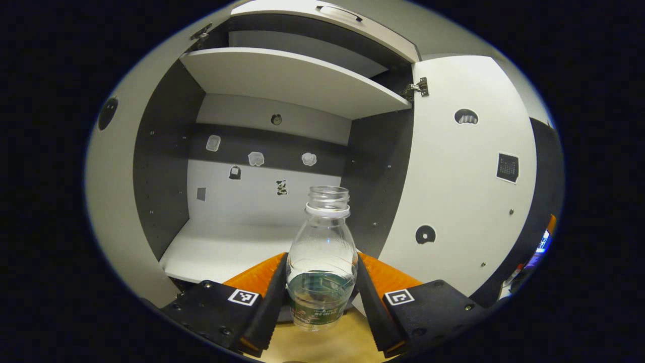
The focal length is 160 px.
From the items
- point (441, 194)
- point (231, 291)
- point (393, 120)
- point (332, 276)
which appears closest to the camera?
point (231, 291)

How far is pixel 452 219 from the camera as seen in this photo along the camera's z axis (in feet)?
0.577

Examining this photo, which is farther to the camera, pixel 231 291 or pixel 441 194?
pixel 441 194

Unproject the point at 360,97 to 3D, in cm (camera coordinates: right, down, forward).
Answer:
(9.2, -23.0, 31.6)

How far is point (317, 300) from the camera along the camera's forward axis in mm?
104

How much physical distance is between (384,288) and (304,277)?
6.1 centimetres

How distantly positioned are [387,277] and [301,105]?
19.22 inches

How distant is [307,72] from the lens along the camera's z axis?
23.2cm

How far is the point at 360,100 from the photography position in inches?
12.93

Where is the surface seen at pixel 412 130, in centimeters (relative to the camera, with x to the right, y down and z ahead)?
(19.0, -12.6, 27.6)

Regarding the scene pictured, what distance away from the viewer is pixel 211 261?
228 millimetres

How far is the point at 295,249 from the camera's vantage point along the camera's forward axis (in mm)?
118

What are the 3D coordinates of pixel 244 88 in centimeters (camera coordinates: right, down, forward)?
(-19.5, -27.8, 30.6)

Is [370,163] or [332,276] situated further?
[370,163]

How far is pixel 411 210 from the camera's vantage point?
252 mm

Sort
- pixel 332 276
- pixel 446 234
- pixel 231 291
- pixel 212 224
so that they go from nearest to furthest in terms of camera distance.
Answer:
pixel 231 291 → pixel 332 276 → pixel 446 234 → pixel 212 224

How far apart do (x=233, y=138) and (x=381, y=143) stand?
38.7 centimetres

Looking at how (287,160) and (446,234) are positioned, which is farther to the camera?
(287,160)

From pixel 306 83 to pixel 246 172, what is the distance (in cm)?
30.0

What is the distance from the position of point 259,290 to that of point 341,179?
0.456m

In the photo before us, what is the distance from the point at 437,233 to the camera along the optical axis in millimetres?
194

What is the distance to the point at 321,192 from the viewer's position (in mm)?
115

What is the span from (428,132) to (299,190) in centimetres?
37.5
